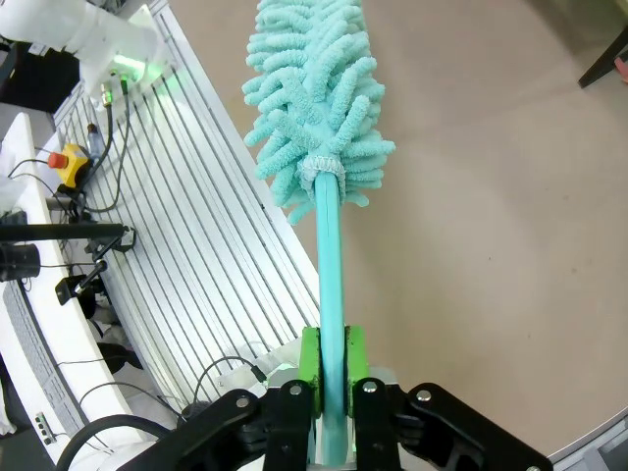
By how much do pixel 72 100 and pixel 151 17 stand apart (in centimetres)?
31.7

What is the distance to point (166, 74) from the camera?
62.7cm

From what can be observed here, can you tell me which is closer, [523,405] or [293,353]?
[523,405]

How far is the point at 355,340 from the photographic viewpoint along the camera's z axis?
0.425 feet

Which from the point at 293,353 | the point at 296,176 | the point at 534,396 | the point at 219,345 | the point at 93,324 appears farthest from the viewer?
the point at 93,324

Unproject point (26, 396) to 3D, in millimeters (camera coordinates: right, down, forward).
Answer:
(-843, 455, 720)

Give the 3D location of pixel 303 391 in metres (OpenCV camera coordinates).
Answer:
(-0.003, 0.046, 0.103)

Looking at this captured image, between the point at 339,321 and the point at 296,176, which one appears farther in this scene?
the point at 296,176

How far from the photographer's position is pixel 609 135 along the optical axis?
0.966 feet

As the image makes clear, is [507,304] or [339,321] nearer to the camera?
[339,321]

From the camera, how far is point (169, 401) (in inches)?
26.78

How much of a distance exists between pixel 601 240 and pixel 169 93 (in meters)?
0.76

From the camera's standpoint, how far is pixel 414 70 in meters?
0.36

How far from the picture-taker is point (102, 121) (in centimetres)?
68.1

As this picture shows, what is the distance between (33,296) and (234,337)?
21.15 inches

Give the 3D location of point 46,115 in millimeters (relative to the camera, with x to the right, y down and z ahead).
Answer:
(-1723, -823, 1727)

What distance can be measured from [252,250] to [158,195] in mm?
234

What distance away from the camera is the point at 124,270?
0.69 meters

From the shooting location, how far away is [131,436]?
0.59 m

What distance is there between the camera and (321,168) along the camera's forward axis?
14.0 centimetres

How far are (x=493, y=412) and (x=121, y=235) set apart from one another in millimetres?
617

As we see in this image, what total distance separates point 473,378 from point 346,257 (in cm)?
20.9

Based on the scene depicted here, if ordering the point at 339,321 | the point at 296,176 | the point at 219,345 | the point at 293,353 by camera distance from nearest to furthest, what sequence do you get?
the point at 339,321, the point at 296,176, the point at 293,353, the point at 219,345
